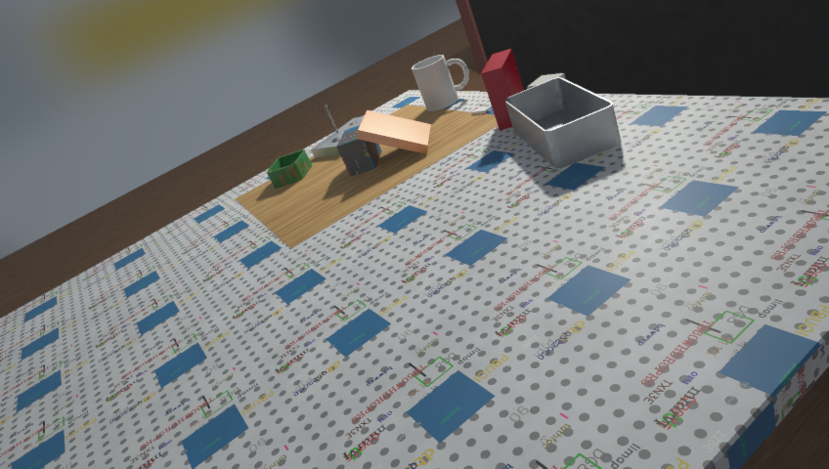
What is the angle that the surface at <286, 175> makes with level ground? about 90°
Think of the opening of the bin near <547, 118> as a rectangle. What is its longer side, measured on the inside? about 0.191 m
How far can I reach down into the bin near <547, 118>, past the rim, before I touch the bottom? about 0.051 m
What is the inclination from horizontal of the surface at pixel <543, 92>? about 90°
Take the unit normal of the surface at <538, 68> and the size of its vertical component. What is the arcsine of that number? about 0°
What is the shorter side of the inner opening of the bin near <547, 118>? about 0.088 m
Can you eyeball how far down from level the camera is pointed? about 26°
